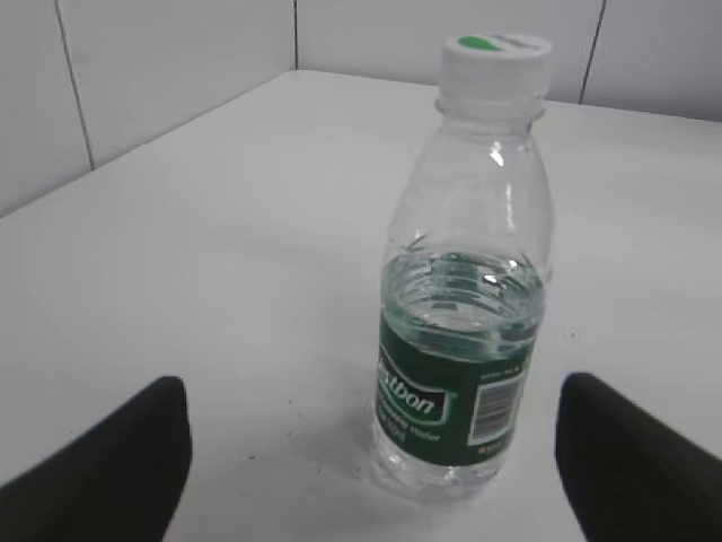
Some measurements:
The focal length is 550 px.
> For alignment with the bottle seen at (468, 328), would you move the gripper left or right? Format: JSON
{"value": "right"}
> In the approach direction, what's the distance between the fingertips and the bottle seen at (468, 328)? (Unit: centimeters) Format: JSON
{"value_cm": 8.9}
